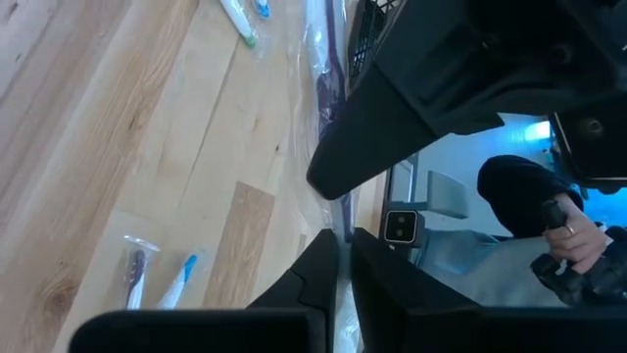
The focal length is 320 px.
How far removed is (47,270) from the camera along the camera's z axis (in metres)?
0.192

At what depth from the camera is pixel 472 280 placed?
2.431 ft

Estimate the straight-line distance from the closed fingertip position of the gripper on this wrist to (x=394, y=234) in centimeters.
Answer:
33.5

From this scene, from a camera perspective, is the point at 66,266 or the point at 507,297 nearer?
the point at 66,266

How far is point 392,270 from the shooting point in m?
0.074

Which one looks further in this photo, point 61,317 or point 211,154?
point 211,154

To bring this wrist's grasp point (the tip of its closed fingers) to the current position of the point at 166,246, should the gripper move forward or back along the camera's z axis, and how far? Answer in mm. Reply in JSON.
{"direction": "forward", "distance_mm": 132}

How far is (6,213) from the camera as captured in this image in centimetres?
18.2

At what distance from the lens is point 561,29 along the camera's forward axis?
7.5 centimetres

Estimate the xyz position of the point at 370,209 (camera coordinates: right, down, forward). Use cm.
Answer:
(7.6, 4.1, 43.6)

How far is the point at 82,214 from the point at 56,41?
0.378 feet

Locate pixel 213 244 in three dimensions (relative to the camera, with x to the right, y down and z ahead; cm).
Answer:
(-8.7, 5.5, 26.9)

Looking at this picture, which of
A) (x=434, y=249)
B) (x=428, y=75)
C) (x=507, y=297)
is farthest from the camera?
(x=434, y=249)

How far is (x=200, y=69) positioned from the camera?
27.9cm

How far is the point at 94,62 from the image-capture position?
0.221 m

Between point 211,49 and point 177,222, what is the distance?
6.19 inches

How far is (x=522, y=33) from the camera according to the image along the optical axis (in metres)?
0.081

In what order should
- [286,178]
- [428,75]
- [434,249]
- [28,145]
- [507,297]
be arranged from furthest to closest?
1. [434,249]
2. [507,297]
3. [286,178]
4. [28,145]
5. [428,75]

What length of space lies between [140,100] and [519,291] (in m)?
0.769

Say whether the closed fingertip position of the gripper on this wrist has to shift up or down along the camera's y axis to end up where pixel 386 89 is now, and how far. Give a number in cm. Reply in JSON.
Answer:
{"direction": "up", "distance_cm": 4.4}

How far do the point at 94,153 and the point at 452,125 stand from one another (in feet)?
0.749

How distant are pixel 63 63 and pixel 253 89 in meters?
0.152

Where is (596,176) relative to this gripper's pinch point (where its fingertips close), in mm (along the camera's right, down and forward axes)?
(105, -20, 19)

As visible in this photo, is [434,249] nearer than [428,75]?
No

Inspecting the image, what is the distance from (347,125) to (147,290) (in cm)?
21.4

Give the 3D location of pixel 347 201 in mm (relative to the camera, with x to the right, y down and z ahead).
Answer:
(10, 7, 100)

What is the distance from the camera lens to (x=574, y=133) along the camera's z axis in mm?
130
